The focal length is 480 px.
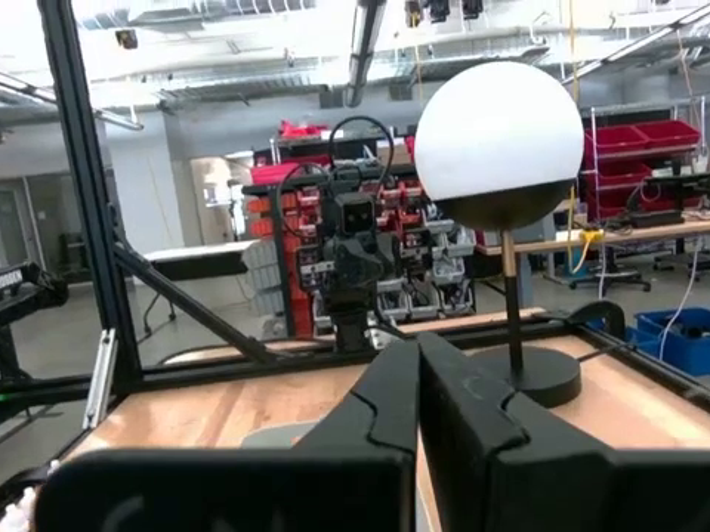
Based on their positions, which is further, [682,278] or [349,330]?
[682,278]

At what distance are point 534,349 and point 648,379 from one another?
0.141m

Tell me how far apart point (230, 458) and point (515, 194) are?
0.524 metres

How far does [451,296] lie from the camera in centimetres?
236.9

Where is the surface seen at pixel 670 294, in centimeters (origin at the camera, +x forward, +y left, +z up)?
(351.7, -237.2, -21.5)

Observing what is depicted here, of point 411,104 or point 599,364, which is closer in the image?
point 599,364

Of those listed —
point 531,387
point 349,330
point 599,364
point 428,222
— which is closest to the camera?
point 531,387

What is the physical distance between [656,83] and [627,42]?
2.154 feet

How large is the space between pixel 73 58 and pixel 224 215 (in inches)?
184.14

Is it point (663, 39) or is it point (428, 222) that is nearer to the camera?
point (428, 222)

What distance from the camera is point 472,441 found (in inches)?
2.58

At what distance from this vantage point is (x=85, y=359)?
3.312m

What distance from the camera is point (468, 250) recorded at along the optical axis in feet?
7.608

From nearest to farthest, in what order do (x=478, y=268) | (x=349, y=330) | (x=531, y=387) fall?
(x=531, y=387)
(x=349, y=330)
(x=478, y=268)

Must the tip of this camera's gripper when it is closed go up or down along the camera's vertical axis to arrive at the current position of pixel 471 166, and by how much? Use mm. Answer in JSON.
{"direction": "up", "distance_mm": 129}

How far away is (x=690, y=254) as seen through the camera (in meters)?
4.476

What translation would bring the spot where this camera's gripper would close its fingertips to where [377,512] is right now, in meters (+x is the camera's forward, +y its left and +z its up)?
(-0.072, 0.012, 0.000)

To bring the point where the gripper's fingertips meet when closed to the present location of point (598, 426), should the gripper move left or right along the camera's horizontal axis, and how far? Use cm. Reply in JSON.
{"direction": "right", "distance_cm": 24.3}

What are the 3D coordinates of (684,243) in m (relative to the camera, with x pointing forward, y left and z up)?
(4.596, -3.232, 0.227)

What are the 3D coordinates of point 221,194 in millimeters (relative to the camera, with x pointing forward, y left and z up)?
(5198, 1427, 769)

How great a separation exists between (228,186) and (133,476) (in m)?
5.398

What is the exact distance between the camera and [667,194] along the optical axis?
370.9 centimetres

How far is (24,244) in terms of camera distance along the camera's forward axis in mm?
4922

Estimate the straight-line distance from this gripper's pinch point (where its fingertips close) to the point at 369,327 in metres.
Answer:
0.676

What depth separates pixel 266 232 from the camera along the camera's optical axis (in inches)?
109.86

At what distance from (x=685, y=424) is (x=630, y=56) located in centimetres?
578.0

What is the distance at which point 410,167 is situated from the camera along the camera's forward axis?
2.296 m
